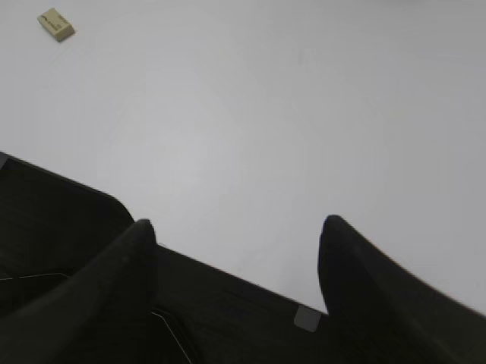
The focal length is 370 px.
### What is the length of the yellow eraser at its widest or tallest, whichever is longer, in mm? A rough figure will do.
roughly 34 mm

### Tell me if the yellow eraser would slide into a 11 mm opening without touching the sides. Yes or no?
no

